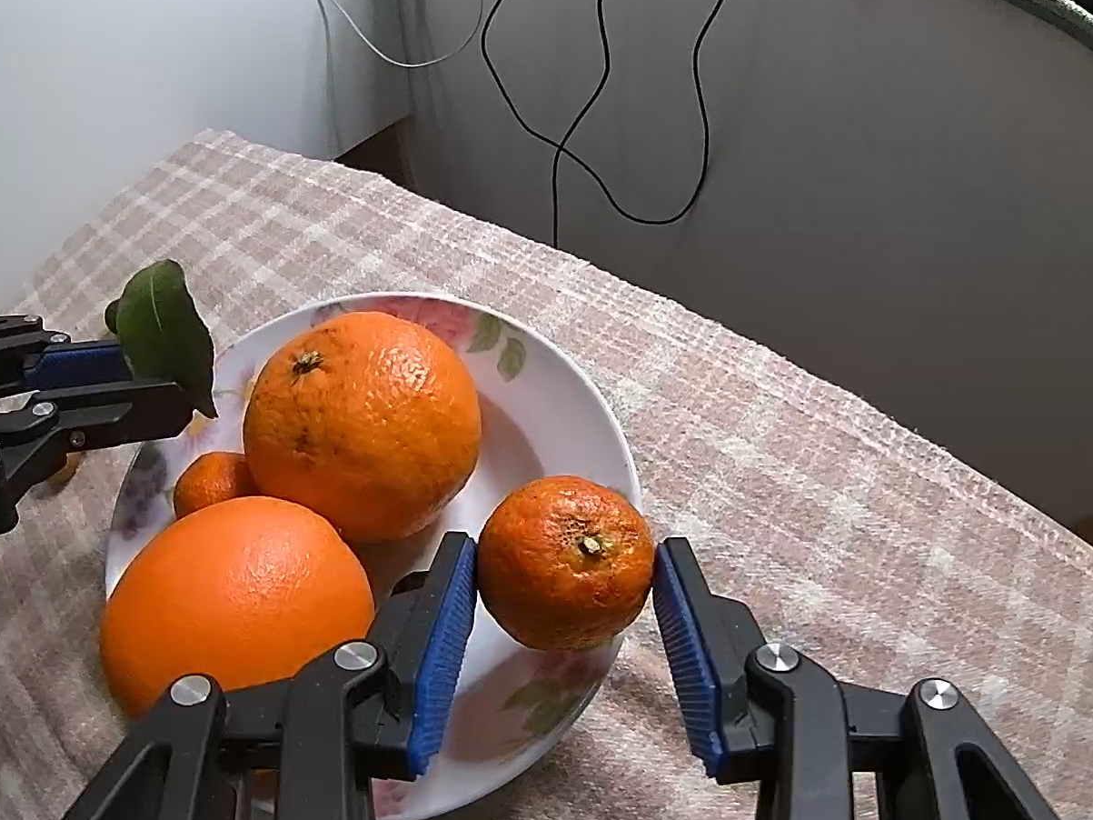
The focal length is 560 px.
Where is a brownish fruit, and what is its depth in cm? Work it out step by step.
Location: (563, 563)
Edges: (477, 563), (652, 563)
Size in the image = 652 - 477 = 175 px
True size: about 3.6 cm
Depth = focal length * true size / size in the image = 560 * 3.6 / 175 = 11.5 cm
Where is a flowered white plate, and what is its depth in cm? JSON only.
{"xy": [543, 419], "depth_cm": 18.2}
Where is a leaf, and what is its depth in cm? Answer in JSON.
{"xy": [164, 336], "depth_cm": 13.3}
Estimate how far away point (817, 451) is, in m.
0.20
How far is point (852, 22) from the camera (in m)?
0.30
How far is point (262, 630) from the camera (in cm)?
9.6
